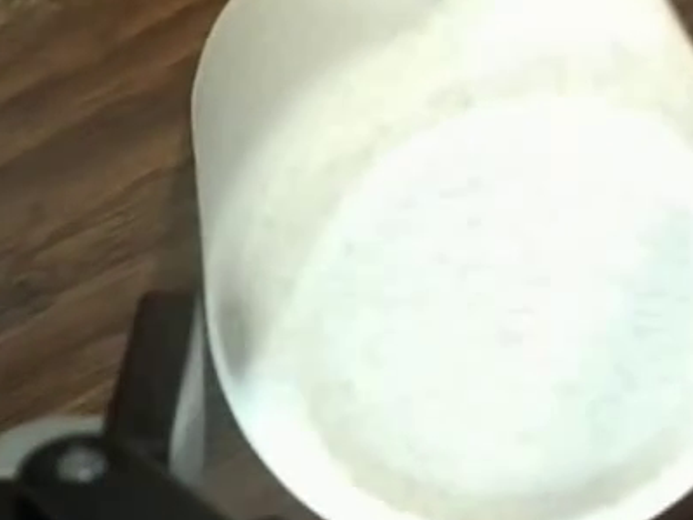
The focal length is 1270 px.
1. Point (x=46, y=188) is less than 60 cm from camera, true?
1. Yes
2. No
1.
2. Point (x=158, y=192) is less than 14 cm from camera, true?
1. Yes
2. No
2.
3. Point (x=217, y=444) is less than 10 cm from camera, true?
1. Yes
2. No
2.
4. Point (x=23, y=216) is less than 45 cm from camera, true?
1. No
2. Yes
2.
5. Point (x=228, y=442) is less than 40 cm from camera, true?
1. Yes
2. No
1.
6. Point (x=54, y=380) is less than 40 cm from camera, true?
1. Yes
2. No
1.
